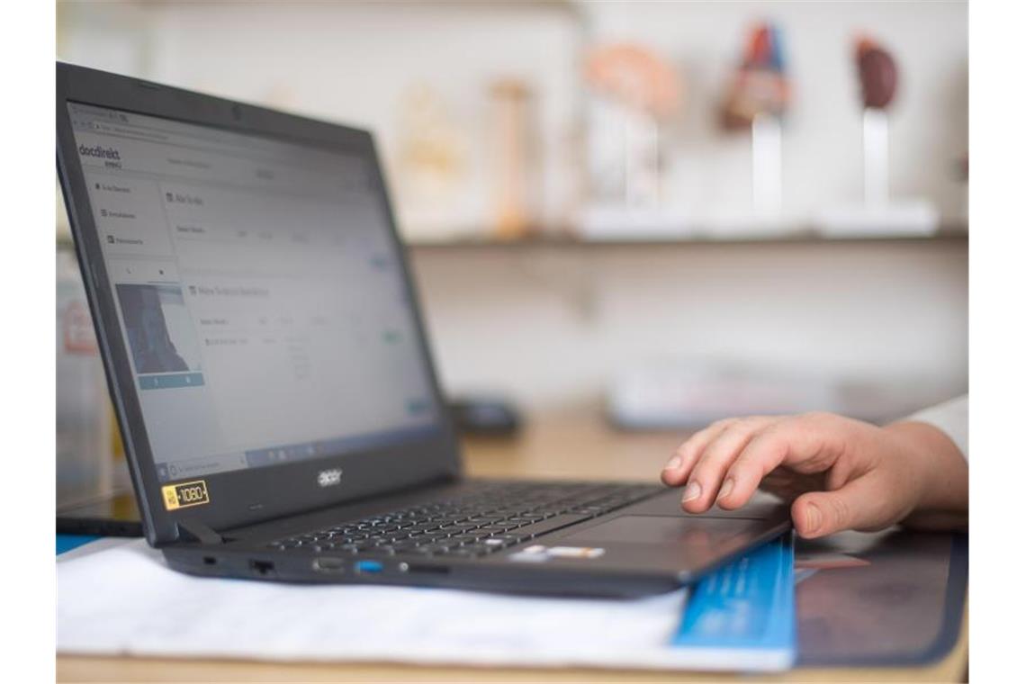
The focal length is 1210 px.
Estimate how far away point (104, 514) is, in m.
0.834
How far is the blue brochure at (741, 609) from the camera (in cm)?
54.6
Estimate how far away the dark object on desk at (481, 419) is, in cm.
185.8
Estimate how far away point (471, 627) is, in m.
0.552
